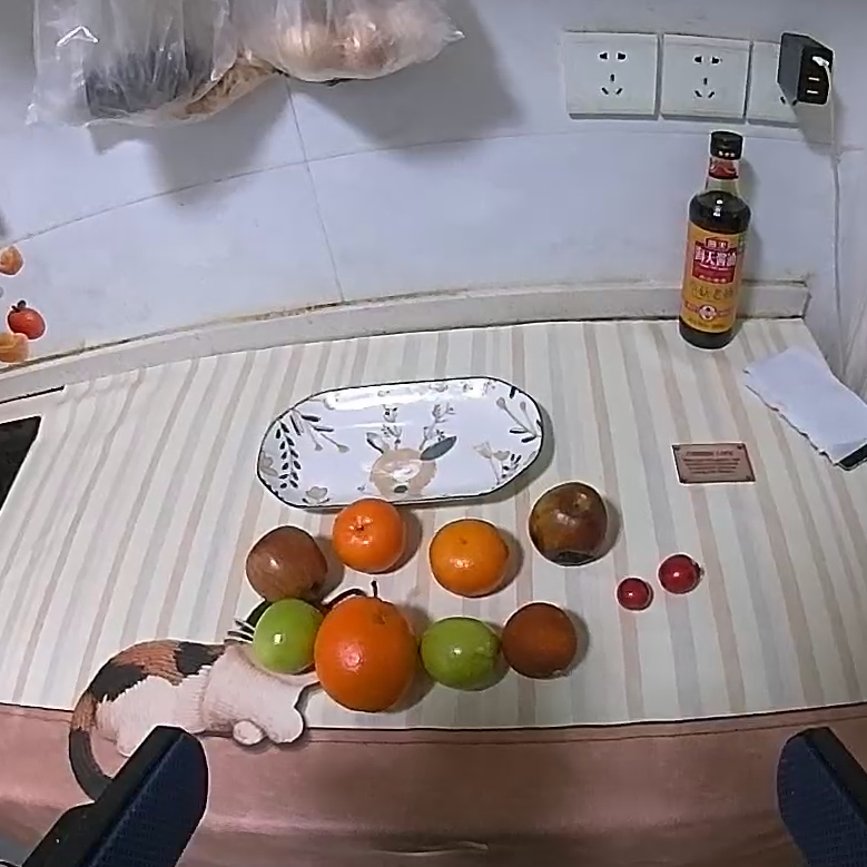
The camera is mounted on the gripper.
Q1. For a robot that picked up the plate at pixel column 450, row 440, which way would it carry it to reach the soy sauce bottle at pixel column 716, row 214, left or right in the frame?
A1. Right.

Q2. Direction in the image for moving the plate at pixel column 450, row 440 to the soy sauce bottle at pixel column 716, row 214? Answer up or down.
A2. Up.

